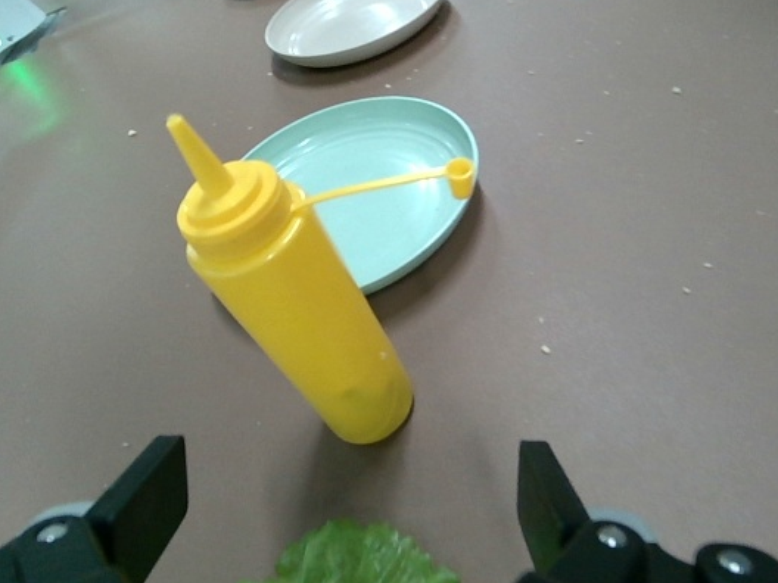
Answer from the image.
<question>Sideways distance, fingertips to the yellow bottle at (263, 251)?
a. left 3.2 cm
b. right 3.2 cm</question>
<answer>a</answer>
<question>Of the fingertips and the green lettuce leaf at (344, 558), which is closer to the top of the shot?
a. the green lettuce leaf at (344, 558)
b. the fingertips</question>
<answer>b</answer>
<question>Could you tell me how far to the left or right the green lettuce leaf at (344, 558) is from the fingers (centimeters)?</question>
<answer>Left 1.1 cm</answer>
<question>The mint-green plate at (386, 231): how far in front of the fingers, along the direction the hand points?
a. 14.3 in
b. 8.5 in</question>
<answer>b</answer>
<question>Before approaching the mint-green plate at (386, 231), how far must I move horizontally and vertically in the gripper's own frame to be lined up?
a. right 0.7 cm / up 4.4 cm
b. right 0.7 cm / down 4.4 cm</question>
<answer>a</answer>
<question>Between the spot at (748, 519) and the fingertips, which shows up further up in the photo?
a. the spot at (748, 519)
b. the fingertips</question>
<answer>b</answer>
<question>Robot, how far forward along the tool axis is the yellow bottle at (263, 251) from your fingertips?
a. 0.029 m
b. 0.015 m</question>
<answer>a</answer>
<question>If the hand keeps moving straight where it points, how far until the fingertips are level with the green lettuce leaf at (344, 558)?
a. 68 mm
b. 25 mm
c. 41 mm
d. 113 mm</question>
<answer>a</answer>
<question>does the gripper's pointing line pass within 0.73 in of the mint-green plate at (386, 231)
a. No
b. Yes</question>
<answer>a</answer>
